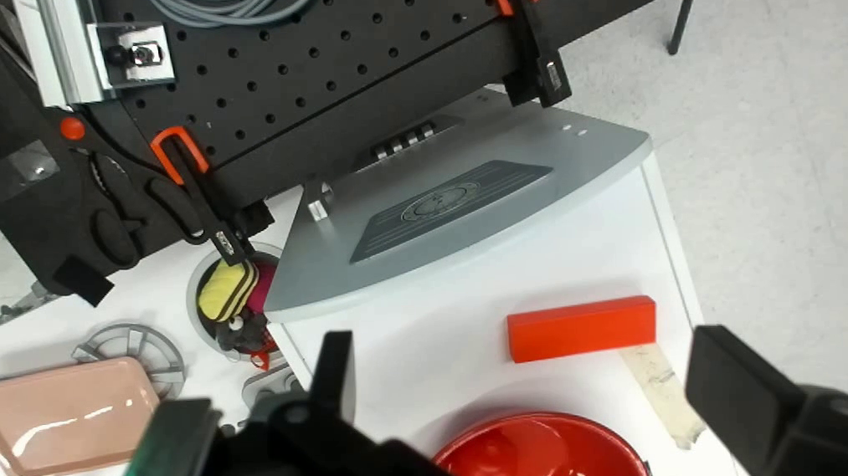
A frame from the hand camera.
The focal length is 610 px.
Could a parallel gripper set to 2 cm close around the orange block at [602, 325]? No
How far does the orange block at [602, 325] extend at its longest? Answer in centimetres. 9.3
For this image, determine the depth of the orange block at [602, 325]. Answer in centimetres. 38.9
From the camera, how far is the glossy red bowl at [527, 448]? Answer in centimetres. 41.4
